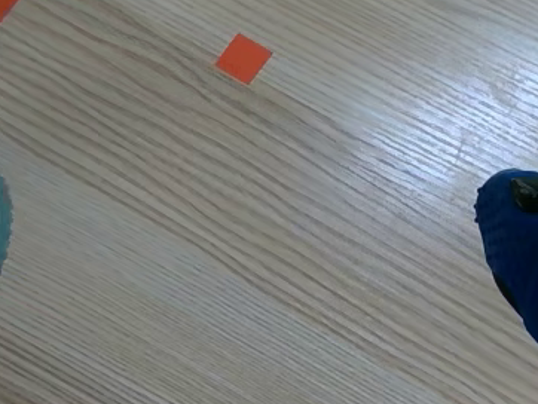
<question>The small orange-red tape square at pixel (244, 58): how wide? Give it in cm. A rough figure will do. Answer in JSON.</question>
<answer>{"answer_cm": 2}</answer>
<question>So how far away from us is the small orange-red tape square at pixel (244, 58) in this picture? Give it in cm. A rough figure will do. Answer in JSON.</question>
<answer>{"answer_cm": 28}</answer>
